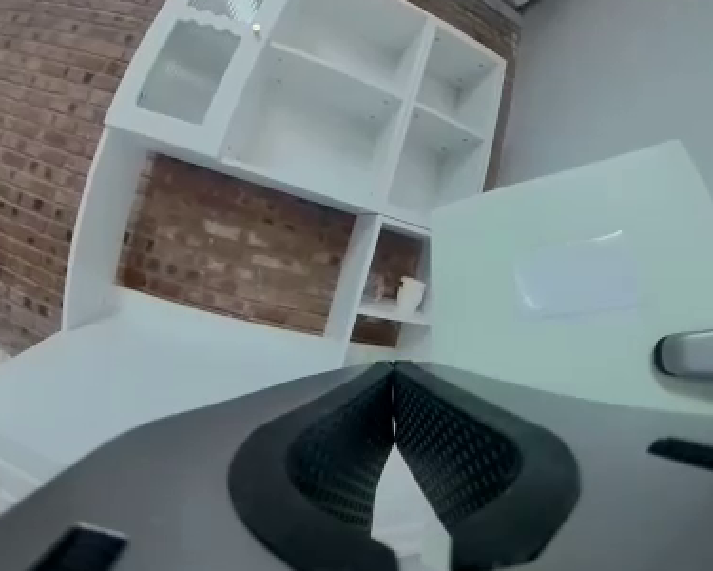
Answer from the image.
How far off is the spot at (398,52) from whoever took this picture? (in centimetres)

It's about 81.4 cm away.

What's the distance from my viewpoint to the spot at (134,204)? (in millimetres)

About 820 mm from the camera.

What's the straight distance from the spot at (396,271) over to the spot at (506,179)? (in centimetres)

It's about 62.9 cm.

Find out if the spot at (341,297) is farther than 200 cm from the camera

No

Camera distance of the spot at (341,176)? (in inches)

The spot at (341,176) sits about 35.6 in away.

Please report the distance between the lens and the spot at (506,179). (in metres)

Around 1.068 m.

